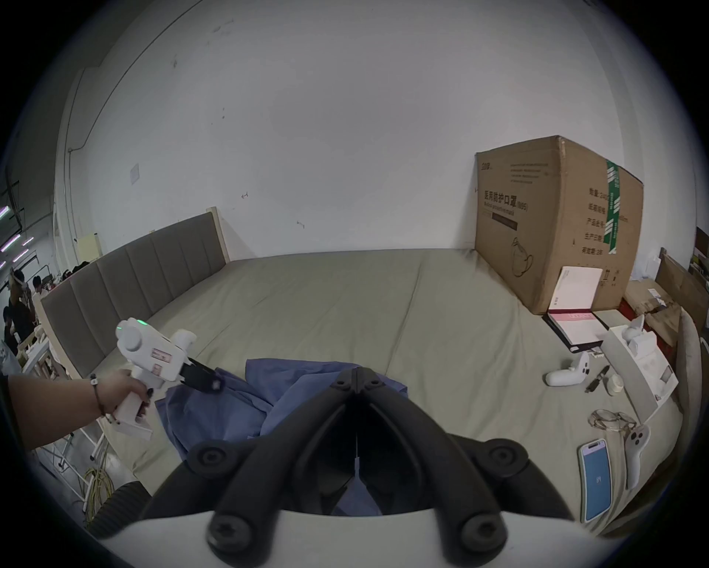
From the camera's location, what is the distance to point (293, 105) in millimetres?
787

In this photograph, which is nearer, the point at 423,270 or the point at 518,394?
the point at 518,394

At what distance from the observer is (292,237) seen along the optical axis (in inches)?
44.49

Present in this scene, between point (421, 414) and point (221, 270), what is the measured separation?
133.4cm

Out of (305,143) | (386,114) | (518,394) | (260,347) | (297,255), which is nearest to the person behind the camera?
(518,394)

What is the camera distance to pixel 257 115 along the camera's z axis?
2.701 ft

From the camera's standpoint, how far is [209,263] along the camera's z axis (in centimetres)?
106.8

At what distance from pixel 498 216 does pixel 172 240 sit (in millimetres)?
1511

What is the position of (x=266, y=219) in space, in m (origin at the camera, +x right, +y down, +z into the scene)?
(-0.504, -0.370, 1.104)

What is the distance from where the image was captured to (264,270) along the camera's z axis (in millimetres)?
973

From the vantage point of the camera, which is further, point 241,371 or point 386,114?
point 386,114

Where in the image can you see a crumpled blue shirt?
(245, 407)

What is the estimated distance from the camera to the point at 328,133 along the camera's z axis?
849mm

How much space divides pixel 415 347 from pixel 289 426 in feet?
1.355

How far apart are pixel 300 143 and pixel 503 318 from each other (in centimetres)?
112.8

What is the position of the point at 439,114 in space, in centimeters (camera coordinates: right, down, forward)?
(40.0, -80.1, 72.2)

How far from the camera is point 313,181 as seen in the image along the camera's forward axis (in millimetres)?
972

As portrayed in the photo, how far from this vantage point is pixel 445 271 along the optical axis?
2.496 ft
